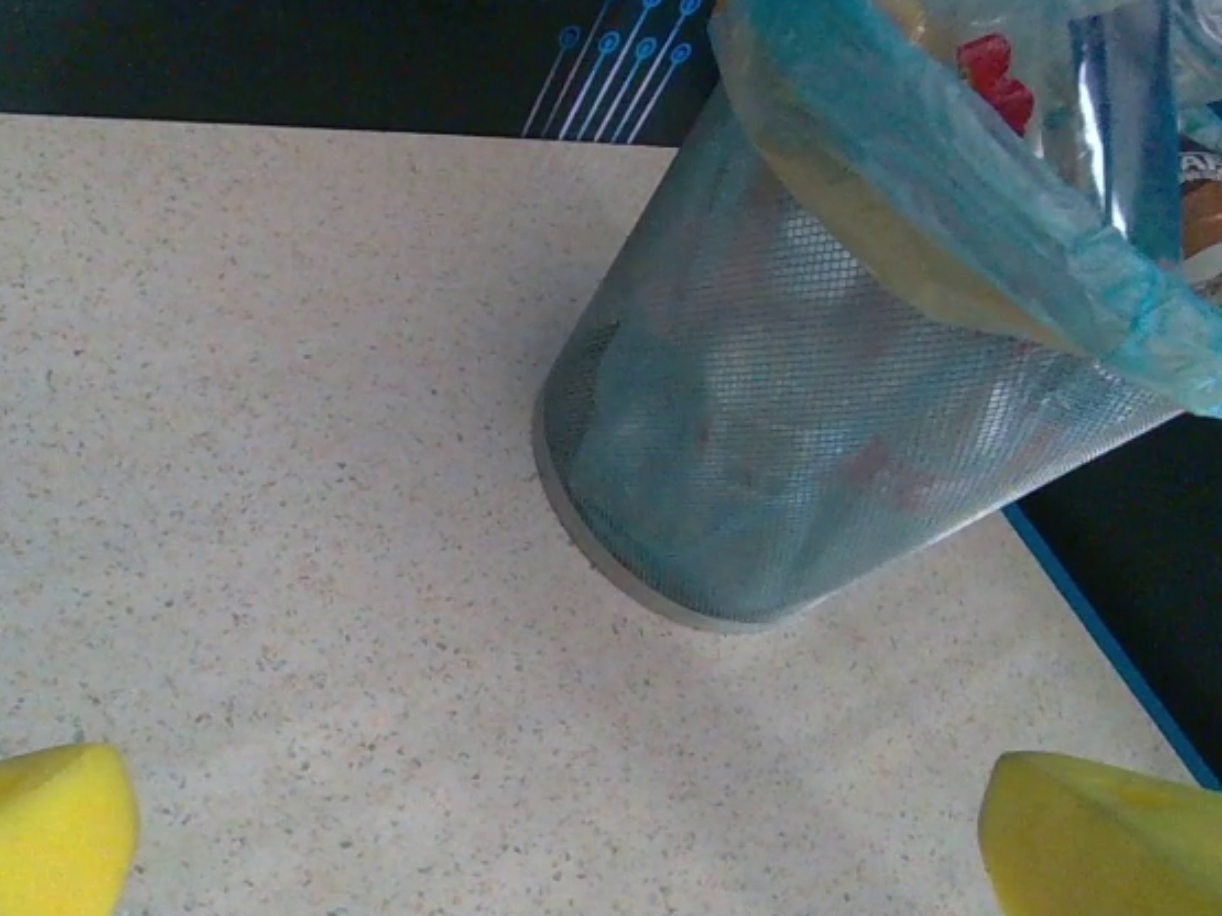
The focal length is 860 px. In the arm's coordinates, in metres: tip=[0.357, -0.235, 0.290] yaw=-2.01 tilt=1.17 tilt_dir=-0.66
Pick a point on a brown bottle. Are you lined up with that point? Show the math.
Brown bottle: pixel (1214, 186)
Going straight down, the gripper lands: below the image
Gap right in the image ≈ 0.271 m
Gap up in the image ≈ 0.259 m
Image right, in the arm's axes = (cos(yaw), sin(yaw)) = (cos(-2.01), sin(-2.01)) = (-0.425, -0.905)
Image up, in the arm's axes = (-sin(yaw), cos(yaw)) = (0.905, -0.425)
Move = gap right × image right + gap up × image up = 0.271 × (-0.425, -0.905) + 0.259 × (0.905, -0.425) = (0.119, -0.355) m
Goal = tip + move = (0.357, -0.235) + (0.119, -0.355) = (0.476, -0.590) m
Distance to move = √(0.119² + (-0.355)²) = 0.374 m
Lined up (within 0.02 m)? 0.374 ≥ 0.02, so no
